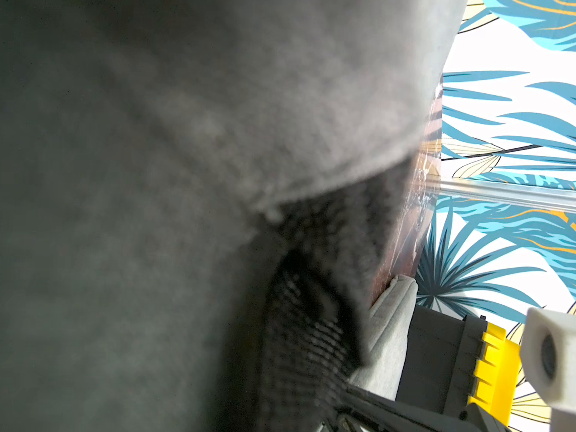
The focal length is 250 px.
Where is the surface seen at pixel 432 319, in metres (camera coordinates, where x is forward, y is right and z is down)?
(0.508, 0.272, 0.186)

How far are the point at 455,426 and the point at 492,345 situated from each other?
1.332ft

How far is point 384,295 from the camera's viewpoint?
1.131 ft

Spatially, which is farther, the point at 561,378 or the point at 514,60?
the point at 514,60

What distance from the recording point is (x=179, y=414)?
0.061m

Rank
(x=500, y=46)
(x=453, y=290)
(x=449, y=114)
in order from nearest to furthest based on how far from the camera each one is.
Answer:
(x=500, y=46) → (x=449, y=114) → (x=453, y=290)

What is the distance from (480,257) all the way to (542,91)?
0.368m

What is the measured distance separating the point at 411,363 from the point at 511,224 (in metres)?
0.411

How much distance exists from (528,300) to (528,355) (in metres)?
0.629

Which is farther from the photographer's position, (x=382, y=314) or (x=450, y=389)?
(x=450, y=389)

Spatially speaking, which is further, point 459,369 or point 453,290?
point 453,290

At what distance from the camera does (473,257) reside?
0.659 m

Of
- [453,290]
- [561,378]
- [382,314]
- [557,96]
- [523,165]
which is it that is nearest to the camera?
[561,378]

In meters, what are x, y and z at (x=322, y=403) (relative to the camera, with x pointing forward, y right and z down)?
(0.087, 0.011, 0.060)

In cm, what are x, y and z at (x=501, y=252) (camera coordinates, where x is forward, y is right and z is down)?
(63.8, 49.3, 8.1)

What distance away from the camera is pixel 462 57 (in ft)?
1.294

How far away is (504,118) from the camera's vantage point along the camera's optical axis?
477mm

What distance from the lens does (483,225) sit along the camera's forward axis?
671mm

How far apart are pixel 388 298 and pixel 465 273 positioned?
0.441 metres

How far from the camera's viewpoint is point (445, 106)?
0.489m

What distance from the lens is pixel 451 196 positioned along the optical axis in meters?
0.723

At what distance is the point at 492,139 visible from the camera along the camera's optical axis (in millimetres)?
534

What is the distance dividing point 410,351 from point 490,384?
113mm
